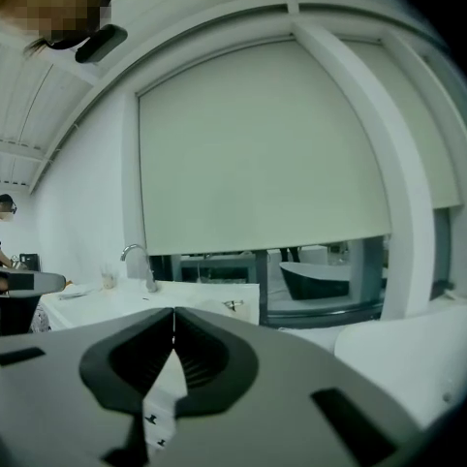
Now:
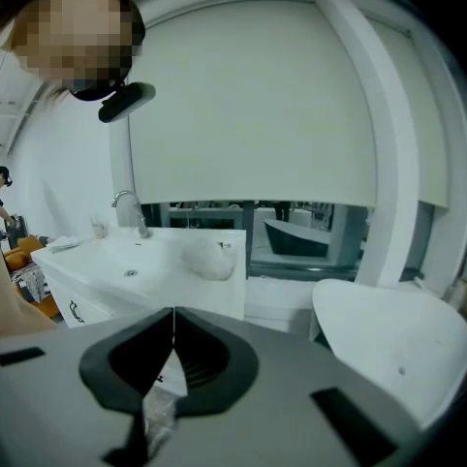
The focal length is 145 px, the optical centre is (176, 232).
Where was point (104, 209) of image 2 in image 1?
[114, 261]
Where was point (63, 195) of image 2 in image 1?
[77, 241]
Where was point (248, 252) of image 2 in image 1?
[263, 304]
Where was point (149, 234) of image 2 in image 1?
[157, 289]
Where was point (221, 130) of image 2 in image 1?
[226, 182]
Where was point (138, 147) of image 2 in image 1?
[148, 201]
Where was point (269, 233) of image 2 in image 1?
[286, 277]
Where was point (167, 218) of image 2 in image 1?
[178, 269]
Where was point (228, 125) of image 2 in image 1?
[232, 176]
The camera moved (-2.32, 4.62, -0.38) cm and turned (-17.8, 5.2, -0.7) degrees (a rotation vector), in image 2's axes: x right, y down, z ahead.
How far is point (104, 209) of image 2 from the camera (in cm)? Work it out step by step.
Same point in image 1: (114, 261)
Lens distortion: too large to triangulate
Depth ≈ 94.8 cm
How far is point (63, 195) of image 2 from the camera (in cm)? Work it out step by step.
Same point in image 1: (77, 241)
Lens distortion: too large to triangulate
Depth ≈ 114.4 cm
